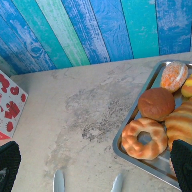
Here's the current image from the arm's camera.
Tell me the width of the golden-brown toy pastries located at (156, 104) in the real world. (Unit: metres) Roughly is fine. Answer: 0.09
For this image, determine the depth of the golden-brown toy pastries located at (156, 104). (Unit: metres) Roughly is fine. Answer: 0.38
